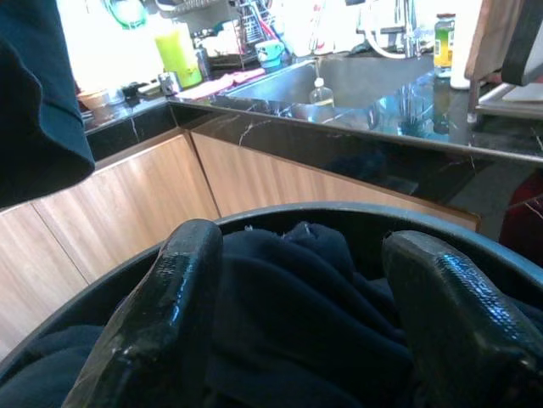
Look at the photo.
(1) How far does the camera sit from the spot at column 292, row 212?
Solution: about 21.5 centimetres
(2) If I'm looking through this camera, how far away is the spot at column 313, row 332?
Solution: about 13.5 centimetres
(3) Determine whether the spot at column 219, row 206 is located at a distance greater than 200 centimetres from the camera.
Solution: no
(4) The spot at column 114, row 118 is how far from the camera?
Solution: about 108.6 centimetres
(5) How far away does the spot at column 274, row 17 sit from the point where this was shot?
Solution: about 125.1 centimetres
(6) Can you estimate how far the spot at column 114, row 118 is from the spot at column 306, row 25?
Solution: about 70.6 centimetres
